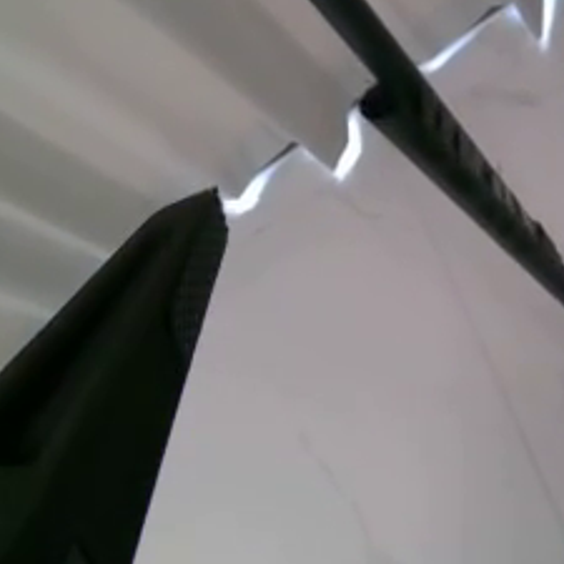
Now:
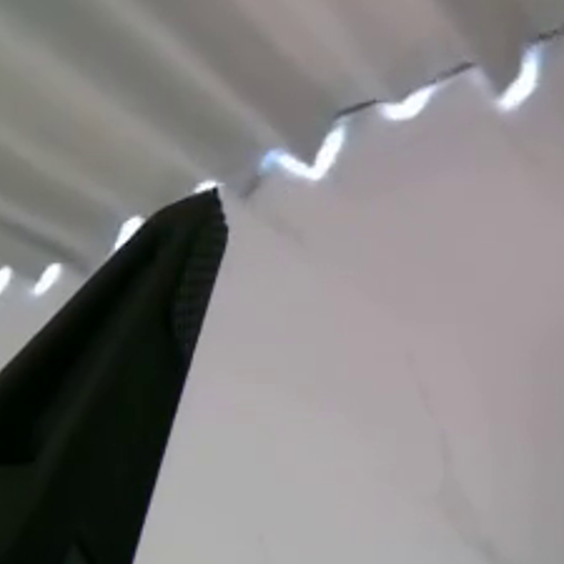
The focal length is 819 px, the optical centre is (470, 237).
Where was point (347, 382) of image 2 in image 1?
[250, 484]
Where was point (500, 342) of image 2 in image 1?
[387, 402]
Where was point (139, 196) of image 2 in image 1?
out of view
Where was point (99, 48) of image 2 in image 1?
out of view
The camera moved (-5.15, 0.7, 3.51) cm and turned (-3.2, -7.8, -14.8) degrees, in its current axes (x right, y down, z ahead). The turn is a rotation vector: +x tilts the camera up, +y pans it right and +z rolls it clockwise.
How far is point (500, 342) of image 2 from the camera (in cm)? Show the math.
In image 1: (387, 402)
Lens distortion: small
Corrected for the turn = (387, 402) rotated by (3.2, 7.8, 14.8) degrees = (465, 342)
Disparity in x = 465 - 500 = -35 px
Pixels from centre = 465 - 470 = -5 px
Depth = (focal length * move right - pixels from centre * move ahead) / disparity = (819 * (-5.15) - (-5) * 3.51) / (-35) = (-4217.85 - (-17.55)) / (-35) = -4200.3 / (-35) = 120.0 cm
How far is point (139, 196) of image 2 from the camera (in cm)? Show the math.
In image 1: out of view, so can't triangulate
Depth by eye: about 154.7 cm
